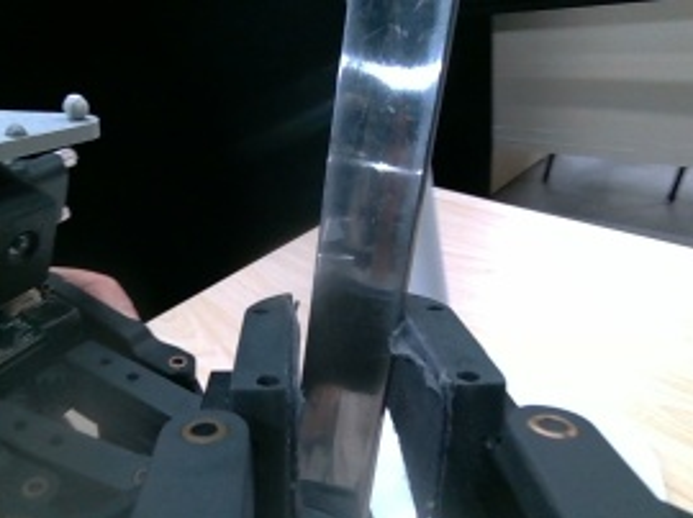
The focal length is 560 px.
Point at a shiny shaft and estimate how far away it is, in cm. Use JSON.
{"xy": [399, 32], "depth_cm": 8.3}
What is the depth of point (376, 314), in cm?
9.3
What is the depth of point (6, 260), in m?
0.139
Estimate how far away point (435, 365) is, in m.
0.080
